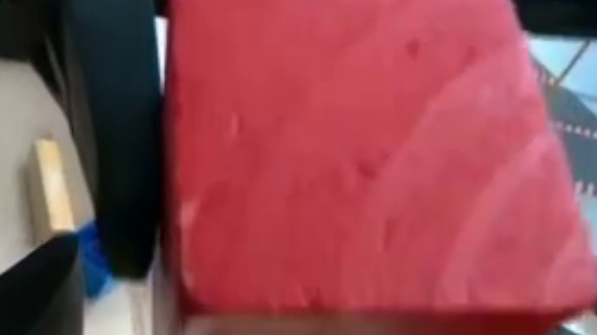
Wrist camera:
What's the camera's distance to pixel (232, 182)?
Roughly 6.0 centimetres
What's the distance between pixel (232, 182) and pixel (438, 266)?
Roughly 1.8 centimetres
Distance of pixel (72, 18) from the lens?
Roughly 8.6 centimetres
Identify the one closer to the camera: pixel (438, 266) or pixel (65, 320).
Pixel (438, 266)
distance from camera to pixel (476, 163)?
Roughly 6.5 centimetres
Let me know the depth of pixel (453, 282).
Roughly 6.0 centimetres
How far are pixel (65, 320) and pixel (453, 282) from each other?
Roughly 5.4 centimetres
